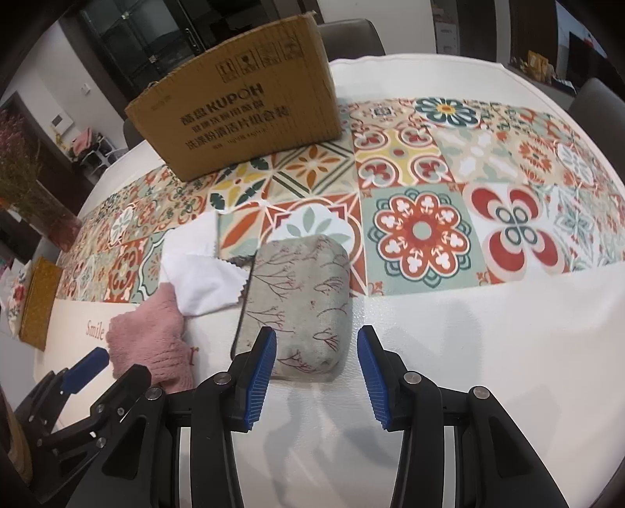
1. how far away is the point at x=273, y=343 from the grey branch-print pouch @ x=301, y=305
~39 mm
2. What's the camera depth reading for the point at x=189, y=270?
~203 mm
3. What's the depth of the grey branch-print pouch @ x=301, y=305 in this frame?
~147 mm
4. What distance is the point at x=273, y=343 from the camera at?
~113 mm
5. How far is it from the point at x=341, y=460 over to the point at x=384, y=453?
~27 mm
